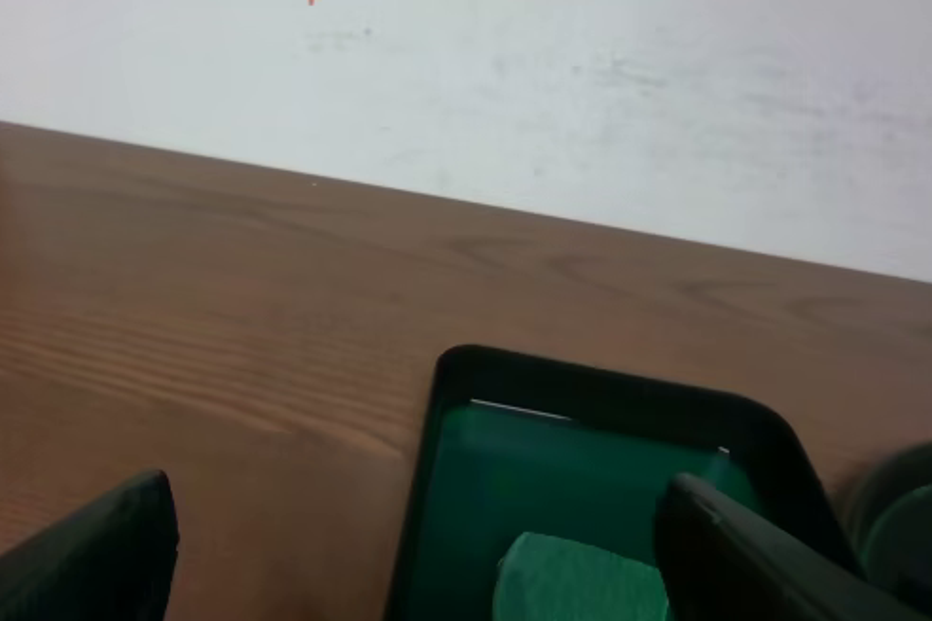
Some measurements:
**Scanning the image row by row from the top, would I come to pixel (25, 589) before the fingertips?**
No.

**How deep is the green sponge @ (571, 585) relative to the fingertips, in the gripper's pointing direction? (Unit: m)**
Around 0.089 meters to go.

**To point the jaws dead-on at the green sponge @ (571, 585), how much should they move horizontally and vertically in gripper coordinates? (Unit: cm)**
Shift 6.0 centimeters to the right and 13.3 centimeters down.

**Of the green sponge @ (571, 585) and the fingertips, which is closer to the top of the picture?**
The fingertips are nearer the top of the picture than the green sponge @ (571, 585).

